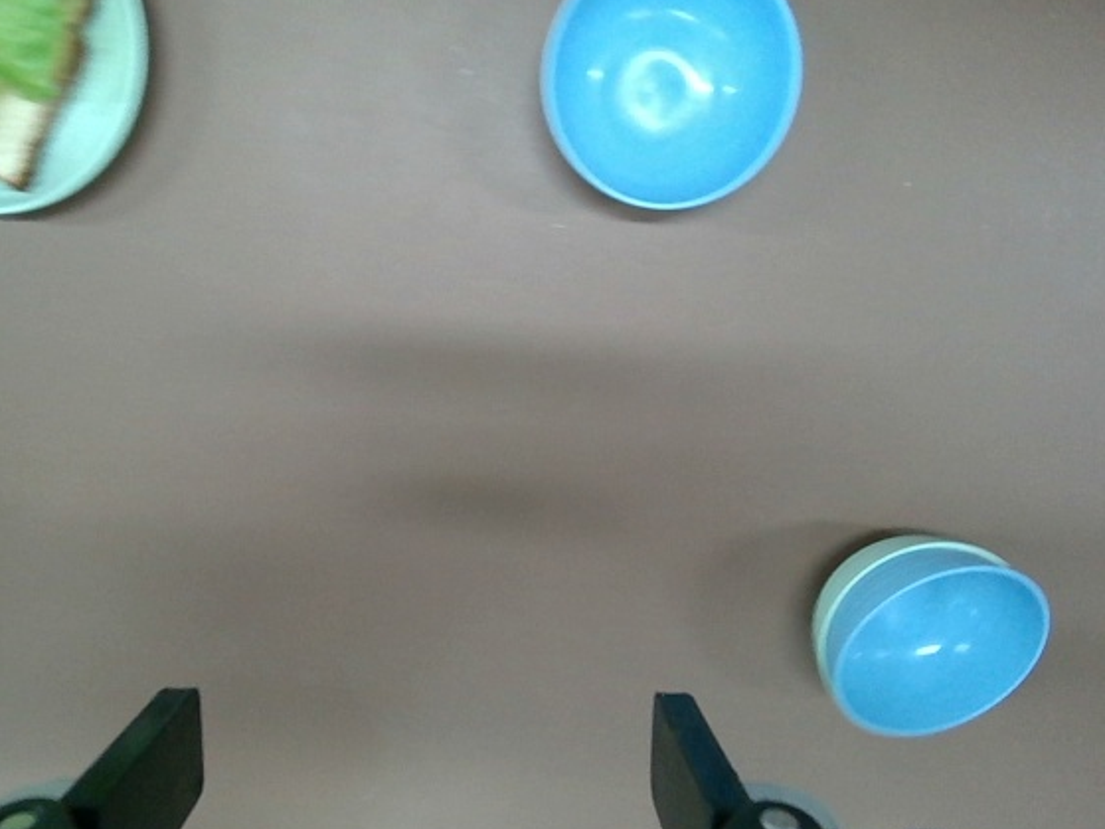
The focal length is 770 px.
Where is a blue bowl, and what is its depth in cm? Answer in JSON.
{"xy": [673, 54], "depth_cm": 43.8}
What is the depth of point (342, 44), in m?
0.45
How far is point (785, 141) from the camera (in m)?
0.46
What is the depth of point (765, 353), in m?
0.49
